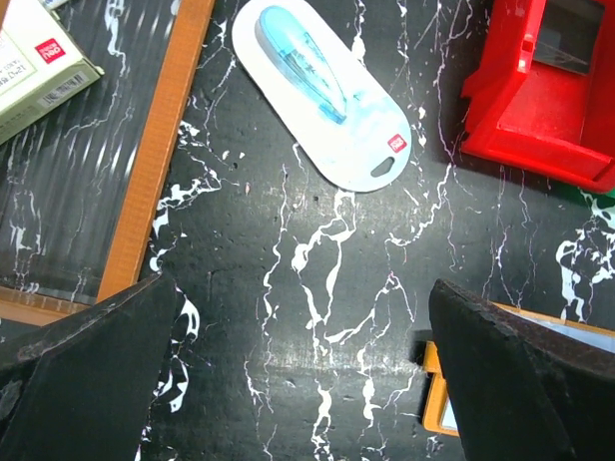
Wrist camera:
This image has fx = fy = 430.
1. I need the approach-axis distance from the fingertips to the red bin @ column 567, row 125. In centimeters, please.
20.9 cm.
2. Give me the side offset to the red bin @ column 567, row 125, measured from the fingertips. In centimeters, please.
21.5 cm to the right.
